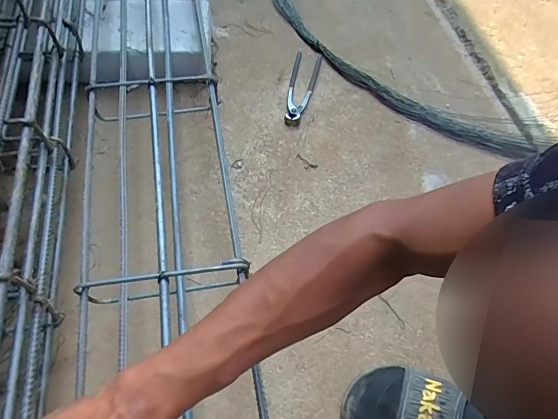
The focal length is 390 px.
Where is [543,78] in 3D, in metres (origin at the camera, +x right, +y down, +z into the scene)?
(0.593, -0.294, 0.864)

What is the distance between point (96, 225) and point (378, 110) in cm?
58.2

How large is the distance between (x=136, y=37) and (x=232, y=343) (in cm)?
65.3

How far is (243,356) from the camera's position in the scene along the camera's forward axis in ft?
0.967

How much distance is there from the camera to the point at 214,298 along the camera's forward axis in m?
0.564

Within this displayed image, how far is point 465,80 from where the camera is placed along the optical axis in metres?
0.861

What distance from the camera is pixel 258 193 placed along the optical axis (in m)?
0.665

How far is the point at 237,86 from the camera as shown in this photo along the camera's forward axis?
799mm

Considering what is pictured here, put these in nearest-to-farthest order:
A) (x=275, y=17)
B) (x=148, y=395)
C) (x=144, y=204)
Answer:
(x=148, y=395), (x=144, y=204), (x=275, y=17)

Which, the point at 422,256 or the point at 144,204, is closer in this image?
the point at 422,256

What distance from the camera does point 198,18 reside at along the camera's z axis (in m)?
0.739

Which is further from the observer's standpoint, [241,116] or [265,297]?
[241,116]

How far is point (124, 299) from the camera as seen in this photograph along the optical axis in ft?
1.565

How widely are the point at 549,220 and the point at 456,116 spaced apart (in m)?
0.651

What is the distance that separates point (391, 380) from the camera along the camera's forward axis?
0.500 metres

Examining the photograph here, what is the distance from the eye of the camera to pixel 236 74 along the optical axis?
815 mm

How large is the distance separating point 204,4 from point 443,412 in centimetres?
83.6

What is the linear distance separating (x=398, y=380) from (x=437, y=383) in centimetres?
4.8

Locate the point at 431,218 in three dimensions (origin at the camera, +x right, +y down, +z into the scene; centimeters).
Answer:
(10.9, 0.6, 27.5)

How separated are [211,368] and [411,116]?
2.219 ft

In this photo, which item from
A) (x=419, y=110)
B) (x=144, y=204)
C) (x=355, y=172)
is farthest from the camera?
(x=419, y=110)

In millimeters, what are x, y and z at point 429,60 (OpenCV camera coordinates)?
(346, -343, 886)
